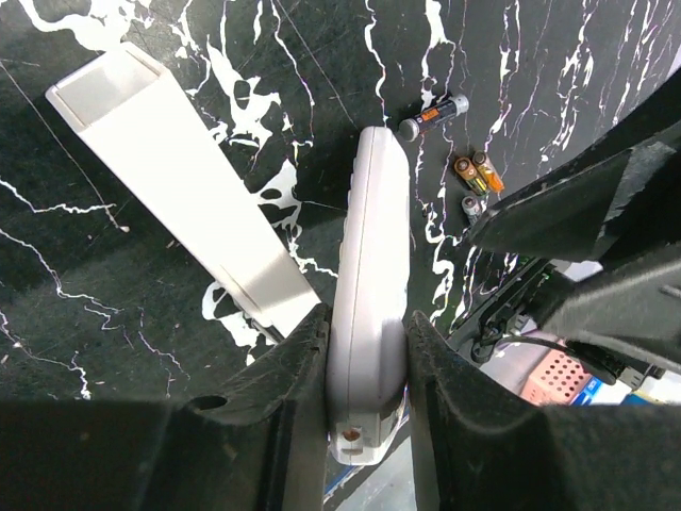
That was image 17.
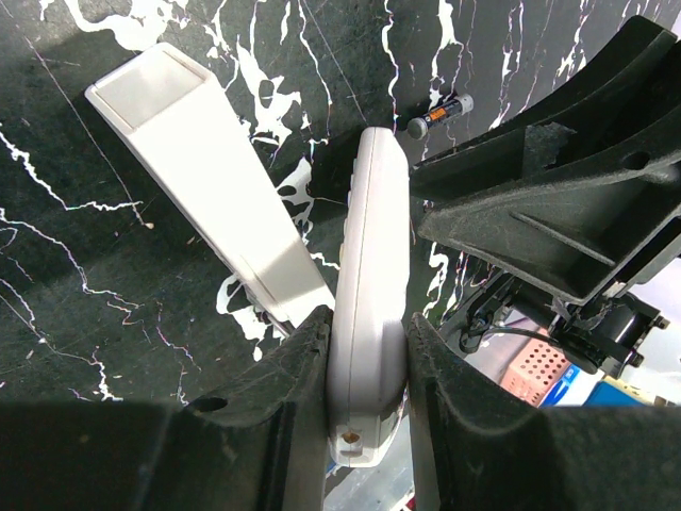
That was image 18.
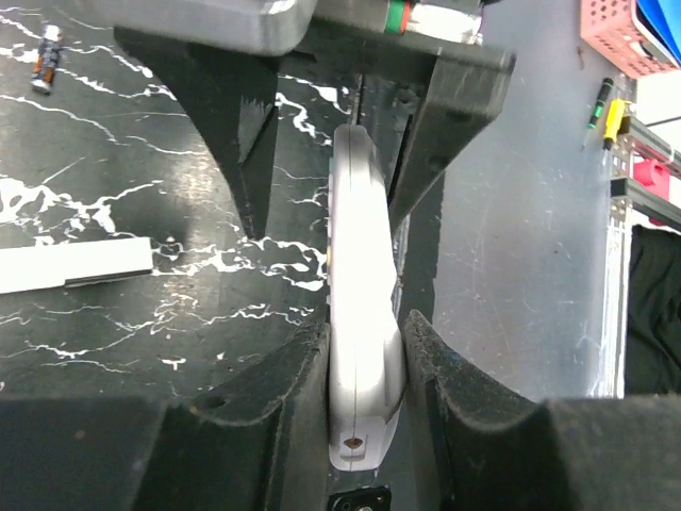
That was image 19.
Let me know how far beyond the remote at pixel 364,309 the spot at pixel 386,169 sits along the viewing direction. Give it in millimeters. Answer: 343
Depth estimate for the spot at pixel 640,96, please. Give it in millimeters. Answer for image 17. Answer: 447
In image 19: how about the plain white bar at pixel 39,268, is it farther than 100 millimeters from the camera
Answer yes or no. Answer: Yes.
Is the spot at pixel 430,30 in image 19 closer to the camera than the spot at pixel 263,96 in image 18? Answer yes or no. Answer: Yes.
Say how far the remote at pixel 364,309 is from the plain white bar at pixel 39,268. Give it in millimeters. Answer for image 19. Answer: 243
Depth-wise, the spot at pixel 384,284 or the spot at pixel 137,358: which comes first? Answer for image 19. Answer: spot at pixel 384,284
